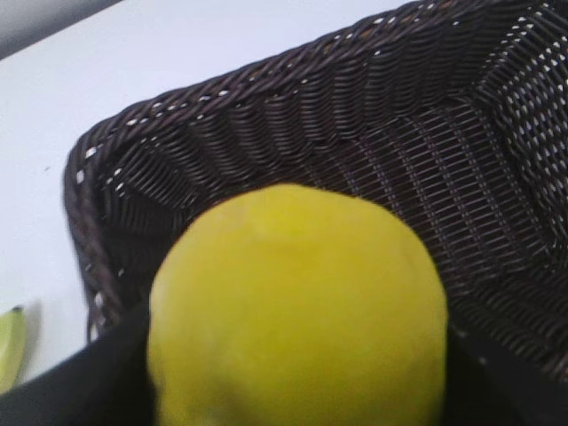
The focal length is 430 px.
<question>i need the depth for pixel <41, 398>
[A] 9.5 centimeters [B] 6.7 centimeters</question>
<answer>[B]</answer>
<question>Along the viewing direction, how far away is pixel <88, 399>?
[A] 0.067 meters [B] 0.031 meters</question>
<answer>[A]</answer>
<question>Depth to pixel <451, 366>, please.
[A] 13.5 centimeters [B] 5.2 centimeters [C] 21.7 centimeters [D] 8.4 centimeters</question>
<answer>[D]</answer>
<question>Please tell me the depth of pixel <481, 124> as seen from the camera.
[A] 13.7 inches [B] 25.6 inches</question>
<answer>[A]</answer>
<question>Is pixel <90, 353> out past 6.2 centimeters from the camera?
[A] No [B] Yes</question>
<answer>[B]</answer>
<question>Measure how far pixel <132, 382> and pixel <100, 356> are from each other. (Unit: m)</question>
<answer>0.008 meters.</answer>
